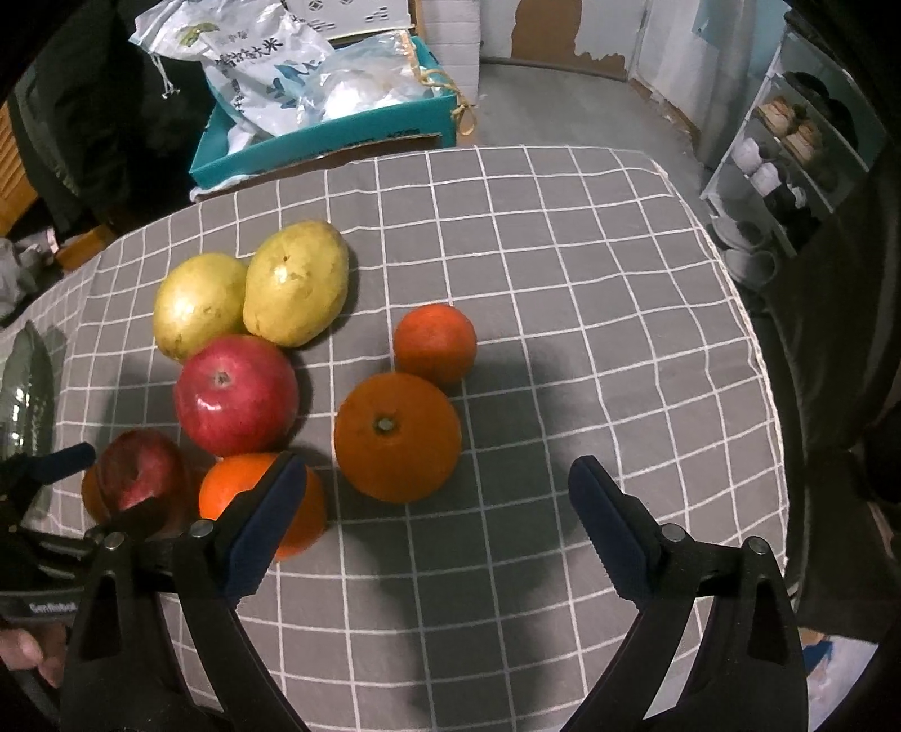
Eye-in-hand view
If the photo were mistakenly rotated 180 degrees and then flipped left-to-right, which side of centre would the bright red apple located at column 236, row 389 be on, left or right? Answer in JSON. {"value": "left"}
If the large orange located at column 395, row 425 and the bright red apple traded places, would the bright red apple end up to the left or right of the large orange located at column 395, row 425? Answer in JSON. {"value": "right"}
